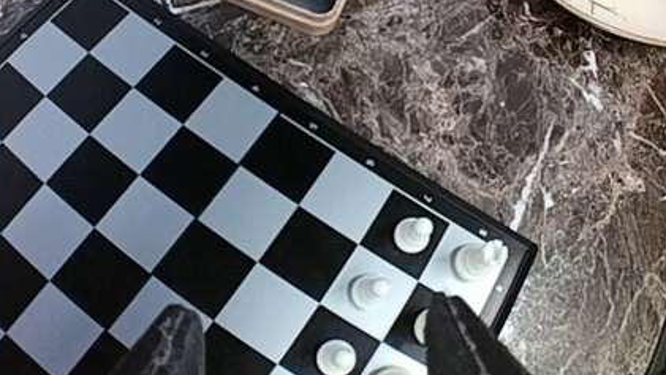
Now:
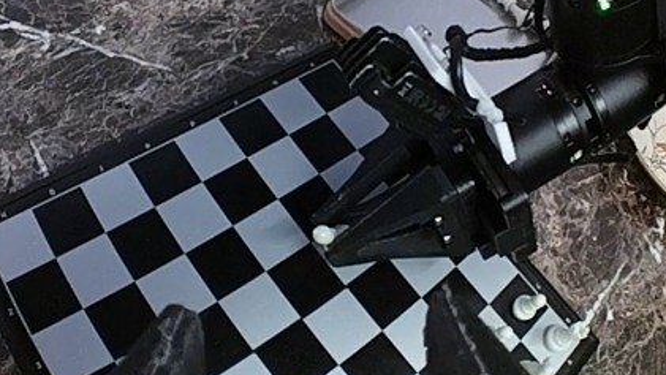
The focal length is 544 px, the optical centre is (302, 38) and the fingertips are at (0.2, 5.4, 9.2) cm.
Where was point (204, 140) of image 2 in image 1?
out of view
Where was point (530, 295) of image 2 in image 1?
[417, 215]
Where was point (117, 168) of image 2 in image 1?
out of view
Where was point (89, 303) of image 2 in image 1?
out of view
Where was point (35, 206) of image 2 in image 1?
out of view
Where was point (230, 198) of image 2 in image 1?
out of view
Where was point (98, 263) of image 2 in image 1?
out of view
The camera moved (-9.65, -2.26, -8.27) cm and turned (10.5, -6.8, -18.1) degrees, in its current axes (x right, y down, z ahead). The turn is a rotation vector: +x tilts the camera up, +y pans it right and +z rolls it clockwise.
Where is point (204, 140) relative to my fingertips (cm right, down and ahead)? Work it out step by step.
Same point in image 1: out of view, so can't triangulate
Estimated depth ≈ 31.9 cm
Right of the camera ≈ -5.9 cm
Down from the camera ≈ 6.1 cm
Offset = (right, down, depth) - fingertips = (-5.9, 6.1, 31.9) - (0.2, 5.4, 9.2) = (-6.1, 0.7, 22.7) cm
Is that point where the fingertips would close? no
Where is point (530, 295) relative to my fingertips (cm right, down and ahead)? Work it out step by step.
Same point in image 1: (417, 215)
Lens distortion: too large to triangulate
Estimated depth ≈ 29.2 cm
Right of the camera ≈ 14.2 cm
Down from the camera ≈ 15.9 cm
Offset = (right, down, depth) - fingertips = (14.2, 15.9, 29.2) - (0.2, 5.4, 9.2) = (14.0, 10.5, 20.0) cm
Is that point where the fingertips would close? no
